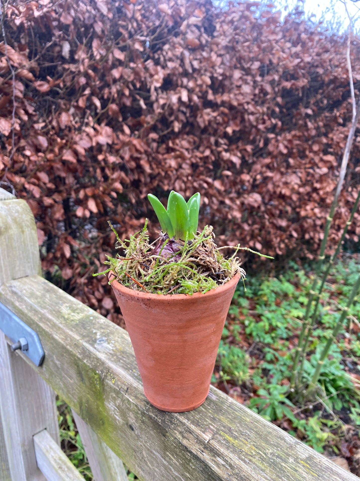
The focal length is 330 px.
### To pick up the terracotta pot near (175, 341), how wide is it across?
4.0 in

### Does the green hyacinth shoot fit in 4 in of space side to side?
yes

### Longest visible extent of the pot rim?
4.0 in

